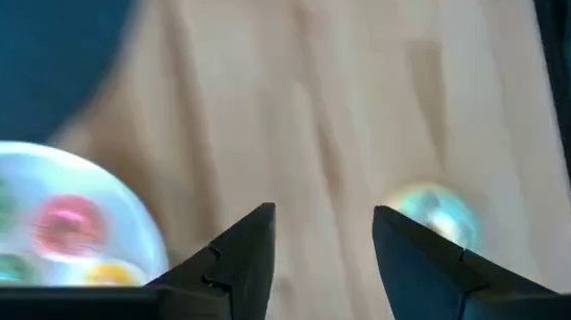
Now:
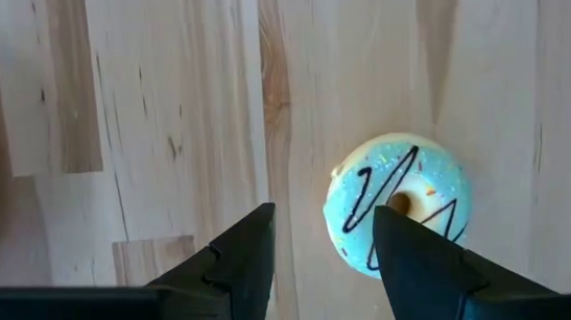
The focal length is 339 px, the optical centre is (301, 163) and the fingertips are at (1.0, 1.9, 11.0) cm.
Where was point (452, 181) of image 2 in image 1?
[463, 215]
